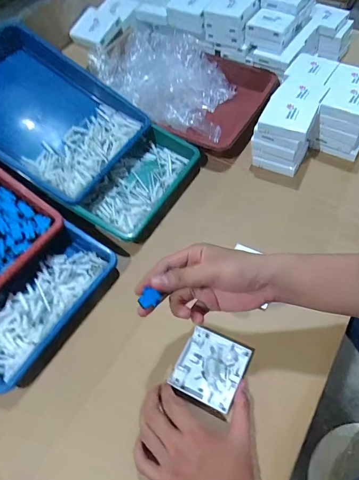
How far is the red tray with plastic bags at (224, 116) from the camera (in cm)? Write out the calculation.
Opposite edges: (89, 53), (249, 137)
Physical size: about 39.3 cm
Apparent size = sqrt((249 - 89)^2 + (137 - 53)^2) = 181 px
Focal length: about 340 px
Depth = focal length * physical size / apparent size = 340 * 39.3 / 181 = 73.8 cm
